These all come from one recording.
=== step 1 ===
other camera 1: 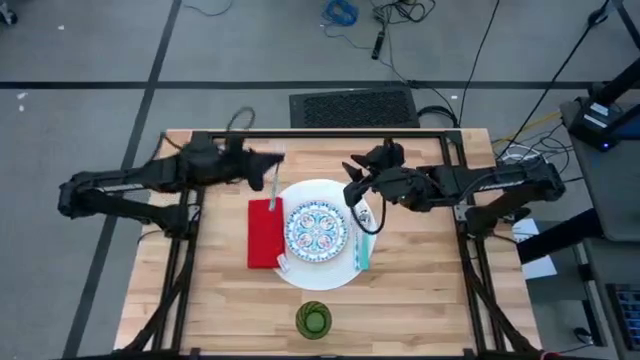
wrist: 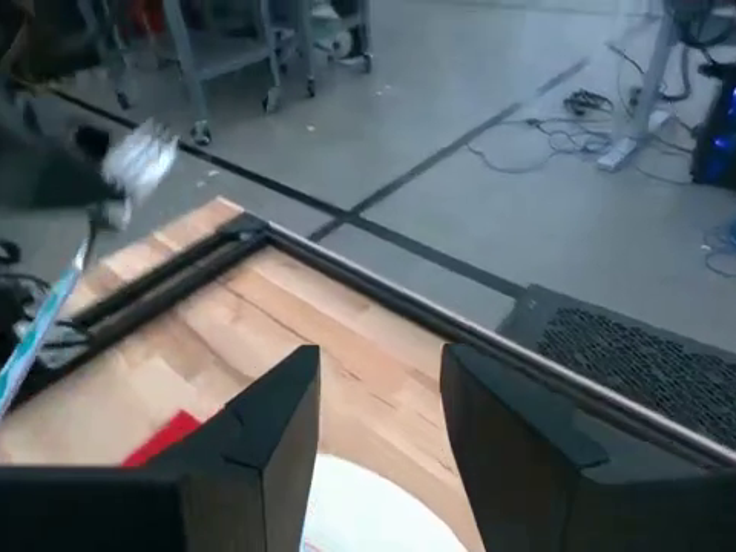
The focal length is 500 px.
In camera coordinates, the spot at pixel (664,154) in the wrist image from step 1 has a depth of 2.45 m.
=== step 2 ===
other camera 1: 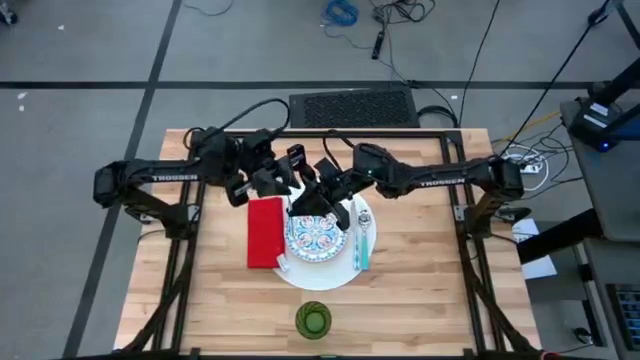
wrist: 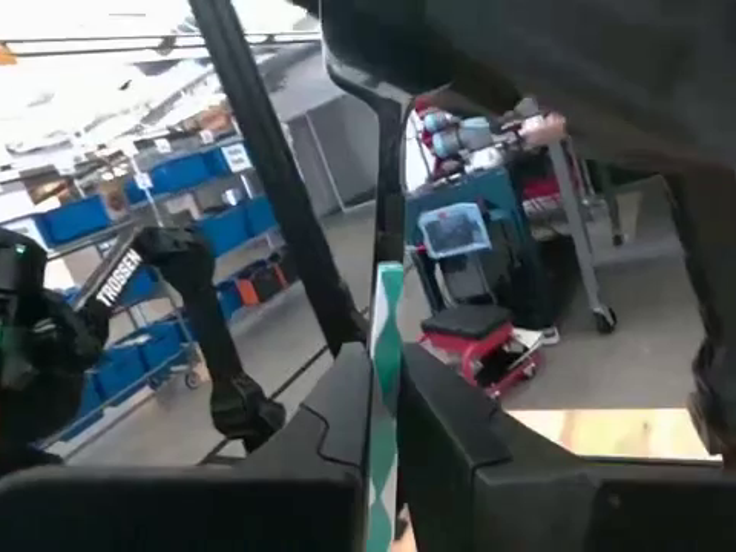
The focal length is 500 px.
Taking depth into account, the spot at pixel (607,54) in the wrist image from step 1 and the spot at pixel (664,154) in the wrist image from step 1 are 1.45 m apart.
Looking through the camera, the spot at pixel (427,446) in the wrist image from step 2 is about 0.07 m away.
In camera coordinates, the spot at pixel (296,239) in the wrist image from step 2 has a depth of 0.54 m.
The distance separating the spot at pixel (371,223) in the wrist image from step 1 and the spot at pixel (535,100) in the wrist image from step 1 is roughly 1.55 m.
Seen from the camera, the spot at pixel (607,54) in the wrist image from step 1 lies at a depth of 3.53 m.
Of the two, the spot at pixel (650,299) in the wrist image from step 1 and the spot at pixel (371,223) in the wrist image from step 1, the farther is the spot at pixel (371,223) in the wrist image from step 1.
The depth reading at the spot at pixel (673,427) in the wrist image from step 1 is 0.46 m.
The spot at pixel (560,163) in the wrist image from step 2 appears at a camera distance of 2.34 m.
